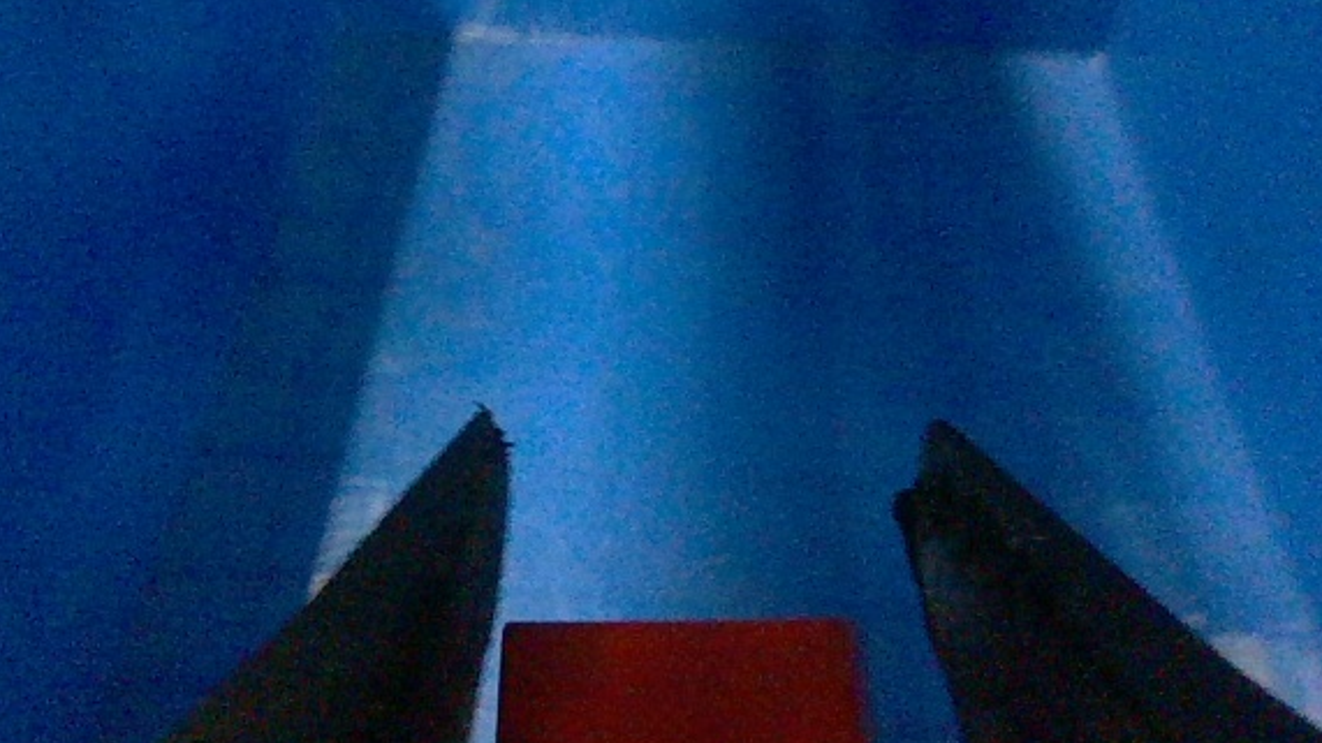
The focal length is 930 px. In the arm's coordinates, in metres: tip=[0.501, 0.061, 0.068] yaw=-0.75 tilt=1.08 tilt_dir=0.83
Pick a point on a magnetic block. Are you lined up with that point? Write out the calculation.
Magnetic block: pixel (686, 693)
Where the gripper would land, going straight down: (665, 655)
Error right in the image ≈ -0.004 m
Error up in the image ≈ -0.025 m
Image right, in the arm's axes = (cos(yaw), sin(yaw)) = (cos(-0.75), sin(-0.75)) = (0.732, -0.682)
Image up, in the arm's axes = (-sin(yaw), cos(yaw)) = (0.682, 0.732)
Move = error right × image right + error up × image up = -0.004 × (0.732, -0.682) + (-0.025) × (0.682, 0.732) = (-0.020, -0.016) m
Goal = tip + move = (0.501, 0.061) + (-0.020, -0.016) = (0.481, 0.045) m
Length of the move = √((-0.020)² + (-0.016)²) = 0.026 m
Lined up (within 0.02 m)? 0.026 ≥ 0.02, so no
